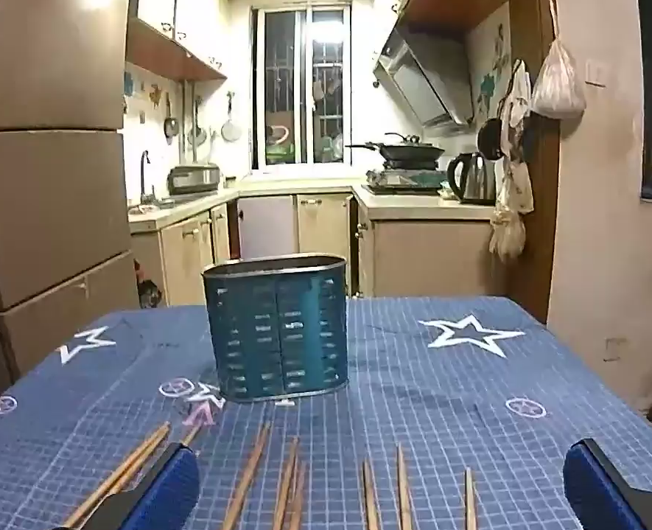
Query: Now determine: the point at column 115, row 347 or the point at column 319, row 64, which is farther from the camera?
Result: point at column 319, row 64
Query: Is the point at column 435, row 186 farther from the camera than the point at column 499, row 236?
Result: yes
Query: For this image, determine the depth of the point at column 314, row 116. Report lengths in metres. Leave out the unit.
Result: 3.51
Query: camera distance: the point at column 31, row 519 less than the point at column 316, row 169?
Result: yes
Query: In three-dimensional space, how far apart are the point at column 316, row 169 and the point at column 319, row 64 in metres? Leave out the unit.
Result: 0.87
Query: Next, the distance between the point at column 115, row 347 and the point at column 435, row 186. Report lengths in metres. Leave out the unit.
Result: 1.80
